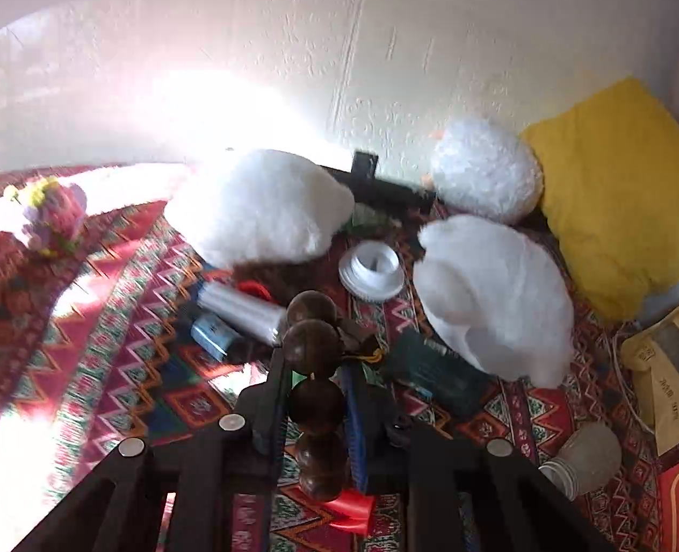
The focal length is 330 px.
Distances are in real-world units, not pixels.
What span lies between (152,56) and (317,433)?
0.59m

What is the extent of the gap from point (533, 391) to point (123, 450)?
0.31m

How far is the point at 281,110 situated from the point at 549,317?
0.47m

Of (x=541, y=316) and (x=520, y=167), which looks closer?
(x=541, y=316)

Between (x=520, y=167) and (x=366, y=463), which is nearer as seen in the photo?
(x=366, y=463)

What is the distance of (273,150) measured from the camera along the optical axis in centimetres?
29.0

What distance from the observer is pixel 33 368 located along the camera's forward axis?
0.577ft

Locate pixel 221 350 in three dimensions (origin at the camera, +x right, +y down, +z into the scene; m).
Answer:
(-0.086, 0.055, 0.230)

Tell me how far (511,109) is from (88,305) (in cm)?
65.9

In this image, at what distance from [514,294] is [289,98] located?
440 millimetres

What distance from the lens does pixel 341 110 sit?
489 mm

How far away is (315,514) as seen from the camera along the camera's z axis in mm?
162

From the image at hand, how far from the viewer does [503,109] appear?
475 millimetres

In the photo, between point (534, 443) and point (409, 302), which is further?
point (409, 302)

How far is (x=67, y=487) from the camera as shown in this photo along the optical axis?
127mm

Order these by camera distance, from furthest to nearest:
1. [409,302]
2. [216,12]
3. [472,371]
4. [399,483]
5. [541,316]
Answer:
[216,12] > [409,302] > [472,371] > [541,316] > [399,483]

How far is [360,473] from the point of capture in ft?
0.23

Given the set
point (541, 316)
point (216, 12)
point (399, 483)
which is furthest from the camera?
point (216, 12)

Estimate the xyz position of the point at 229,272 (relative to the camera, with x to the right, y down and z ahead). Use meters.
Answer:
(-0.103, -0.003, 0.301)

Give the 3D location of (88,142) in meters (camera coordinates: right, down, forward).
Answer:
(-0.493, -0.267, 0.483)

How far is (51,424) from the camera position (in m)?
0.15

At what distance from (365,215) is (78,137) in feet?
1.95

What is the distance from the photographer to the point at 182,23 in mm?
370
